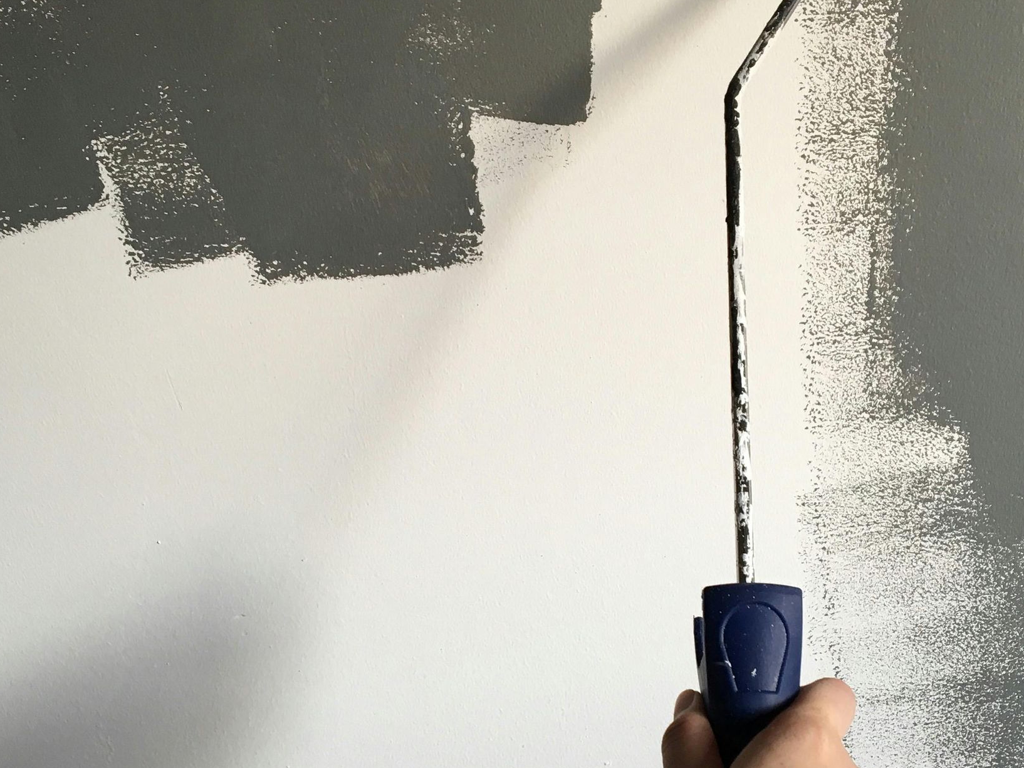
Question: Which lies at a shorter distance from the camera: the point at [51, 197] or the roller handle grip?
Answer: the roller handle grip

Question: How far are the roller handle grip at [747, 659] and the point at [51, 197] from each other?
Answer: approximately 319 millimetres

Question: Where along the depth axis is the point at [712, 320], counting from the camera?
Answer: approximately 523 millimetres

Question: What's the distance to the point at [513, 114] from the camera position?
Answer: approximately 513 millimetres

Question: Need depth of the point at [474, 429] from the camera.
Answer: approximately 522 millimetres

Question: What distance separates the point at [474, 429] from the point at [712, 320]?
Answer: approximately 108 millimetres

